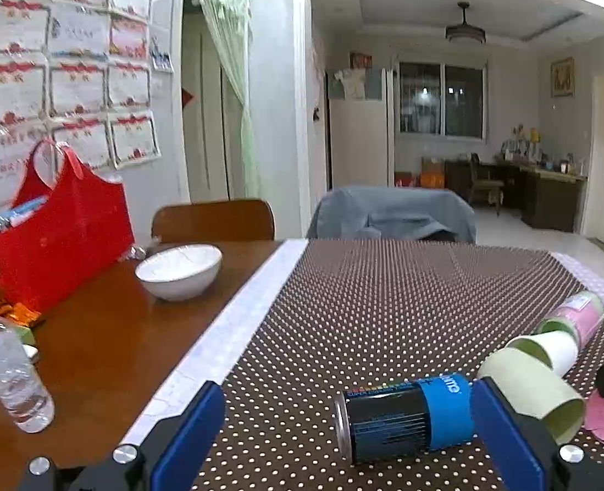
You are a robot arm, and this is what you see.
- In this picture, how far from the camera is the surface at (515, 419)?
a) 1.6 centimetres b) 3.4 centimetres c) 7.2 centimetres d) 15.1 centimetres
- c
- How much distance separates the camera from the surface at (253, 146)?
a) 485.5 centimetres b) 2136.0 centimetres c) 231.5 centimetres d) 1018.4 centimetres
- c
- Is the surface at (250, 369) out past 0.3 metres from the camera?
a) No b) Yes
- b
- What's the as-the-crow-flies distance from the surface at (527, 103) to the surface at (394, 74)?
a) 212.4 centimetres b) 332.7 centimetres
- a
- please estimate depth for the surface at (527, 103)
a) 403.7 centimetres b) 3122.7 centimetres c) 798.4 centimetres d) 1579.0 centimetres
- a
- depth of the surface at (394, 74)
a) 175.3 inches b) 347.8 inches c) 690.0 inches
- a
